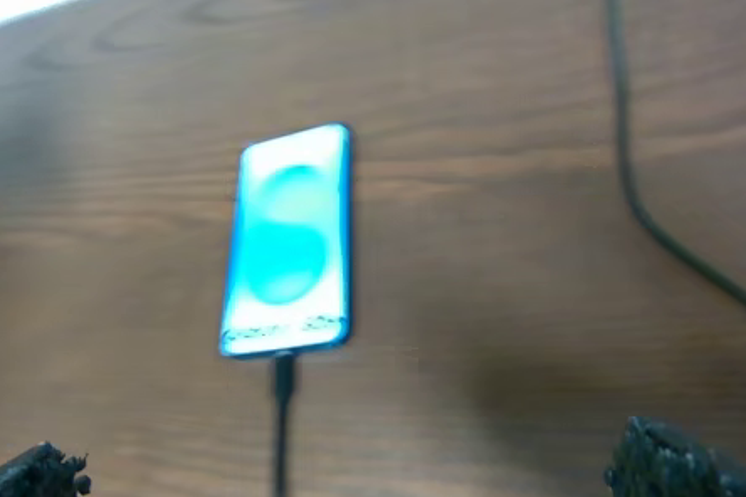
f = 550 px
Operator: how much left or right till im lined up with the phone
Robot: Left by 0.8 inches.
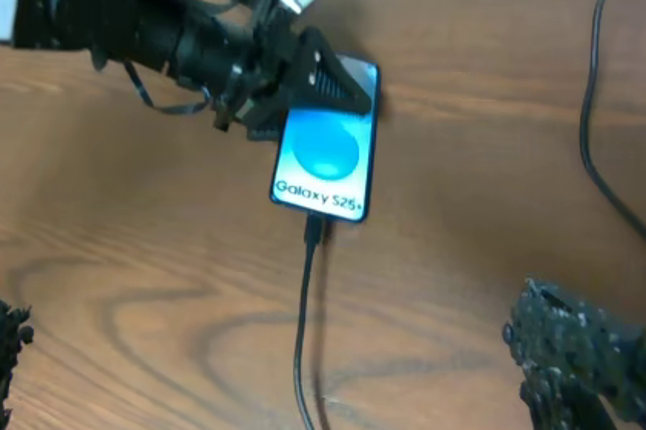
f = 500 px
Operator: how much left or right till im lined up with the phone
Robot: Right by 2.2 inches.
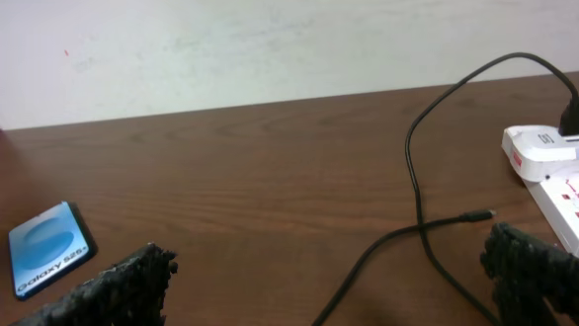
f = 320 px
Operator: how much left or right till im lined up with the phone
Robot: Left by 12.4 inches.
